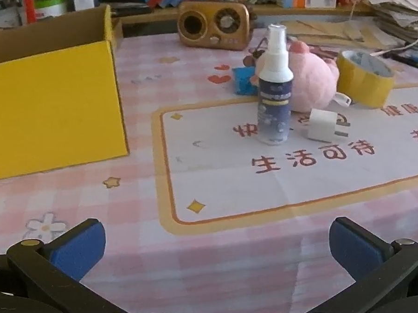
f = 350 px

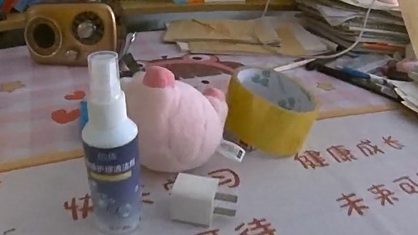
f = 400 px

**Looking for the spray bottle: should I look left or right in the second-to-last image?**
Right

